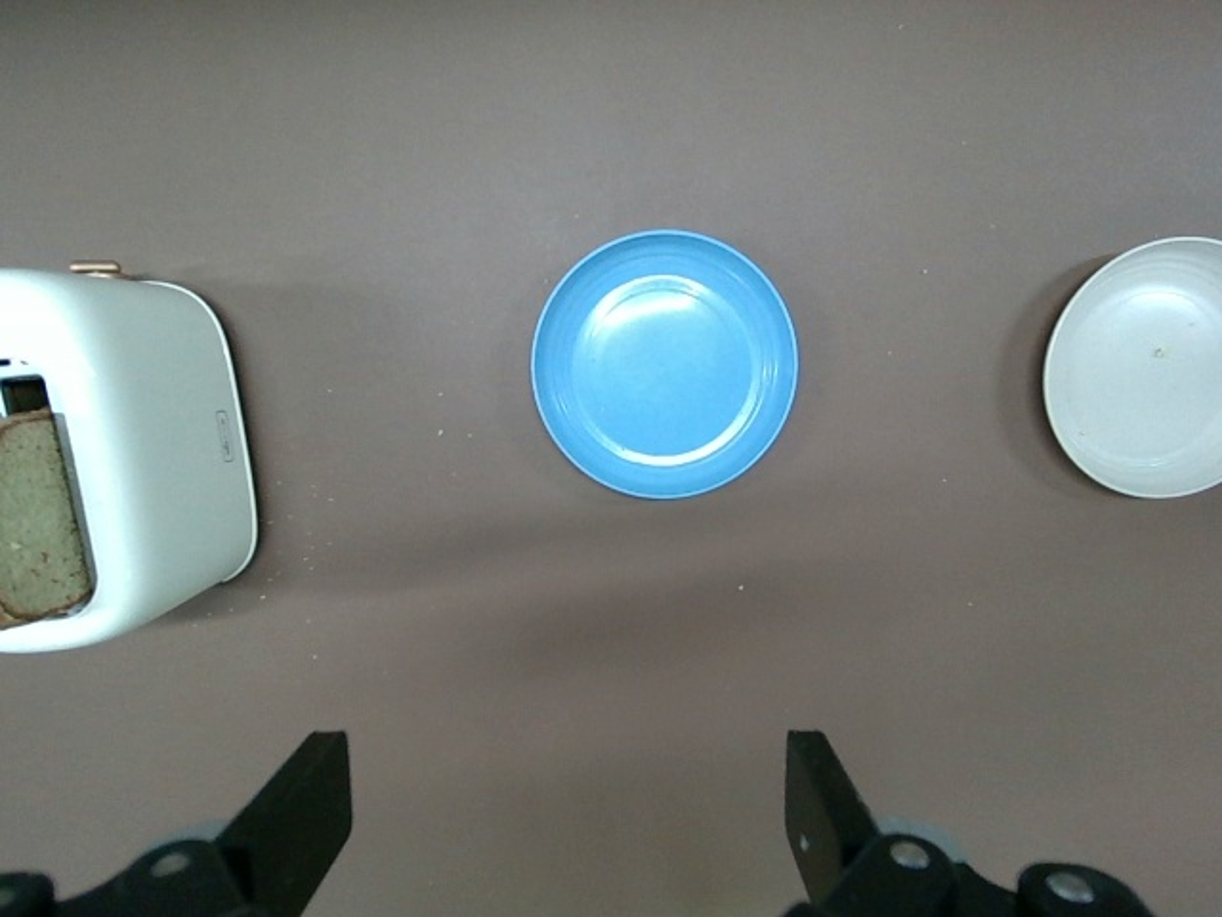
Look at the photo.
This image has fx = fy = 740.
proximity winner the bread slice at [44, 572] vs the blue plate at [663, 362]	The bread slice
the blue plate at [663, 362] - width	19.8 cm
